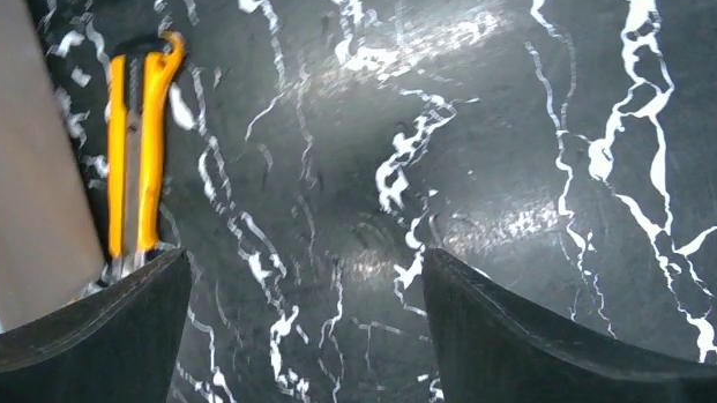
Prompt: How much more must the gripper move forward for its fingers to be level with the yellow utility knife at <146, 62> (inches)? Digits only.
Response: 5.7

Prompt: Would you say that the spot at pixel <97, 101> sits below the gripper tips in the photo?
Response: no

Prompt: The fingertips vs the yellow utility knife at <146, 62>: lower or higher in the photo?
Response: lower

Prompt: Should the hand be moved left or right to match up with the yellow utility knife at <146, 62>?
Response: left

